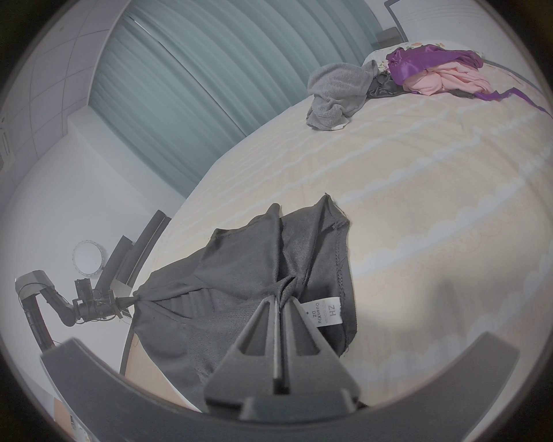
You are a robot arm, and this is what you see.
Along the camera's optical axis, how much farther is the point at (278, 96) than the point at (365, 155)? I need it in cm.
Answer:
~96.9 cm.
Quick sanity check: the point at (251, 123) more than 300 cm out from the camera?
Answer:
No.
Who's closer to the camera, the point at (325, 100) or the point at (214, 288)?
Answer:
The point at (214, 288).
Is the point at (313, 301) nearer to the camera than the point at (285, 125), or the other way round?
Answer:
The point at (313, 301).
